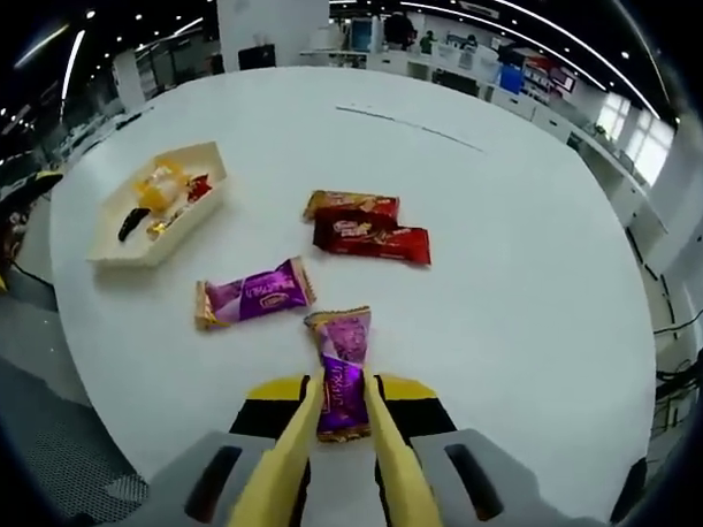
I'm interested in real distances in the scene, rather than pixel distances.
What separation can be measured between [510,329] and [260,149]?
1.199 ft

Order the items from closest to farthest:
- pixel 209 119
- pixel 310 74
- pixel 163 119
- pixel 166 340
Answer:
pixel 166 340 < pixel 209 119 < pixel 163 119 < pixel 310 74

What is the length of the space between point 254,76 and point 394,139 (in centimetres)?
88.3

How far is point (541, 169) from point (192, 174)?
0.610 meters

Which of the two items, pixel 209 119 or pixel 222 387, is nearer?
pixel 222 387

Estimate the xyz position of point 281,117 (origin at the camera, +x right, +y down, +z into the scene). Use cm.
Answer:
(-12.8, -27.3, 38.3)

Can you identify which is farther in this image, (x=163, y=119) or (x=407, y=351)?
(x=163, y=119)

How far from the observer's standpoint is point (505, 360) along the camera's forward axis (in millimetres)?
146

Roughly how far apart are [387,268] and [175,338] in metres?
0.175

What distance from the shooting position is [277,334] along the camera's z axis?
0.153 meters

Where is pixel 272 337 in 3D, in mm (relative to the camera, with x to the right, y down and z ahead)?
(-53, 50, 152)

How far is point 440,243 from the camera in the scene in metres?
0.210

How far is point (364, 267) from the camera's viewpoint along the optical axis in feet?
0.622

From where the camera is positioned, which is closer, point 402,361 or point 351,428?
point 351,428

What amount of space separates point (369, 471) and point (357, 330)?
0.297ft

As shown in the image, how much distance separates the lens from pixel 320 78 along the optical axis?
63.5 centimetres

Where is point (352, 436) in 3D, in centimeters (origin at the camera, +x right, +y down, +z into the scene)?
(0.1, 9.7, 11.2)

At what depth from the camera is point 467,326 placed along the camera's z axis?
16.3 cm

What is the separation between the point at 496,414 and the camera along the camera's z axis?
12.2 centimetres

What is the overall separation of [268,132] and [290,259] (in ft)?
0.927

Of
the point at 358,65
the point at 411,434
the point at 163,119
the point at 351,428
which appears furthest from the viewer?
the point at 358,65

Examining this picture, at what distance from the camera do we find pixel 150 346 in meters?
0.134

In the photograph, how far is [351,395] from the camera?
0.396 feet
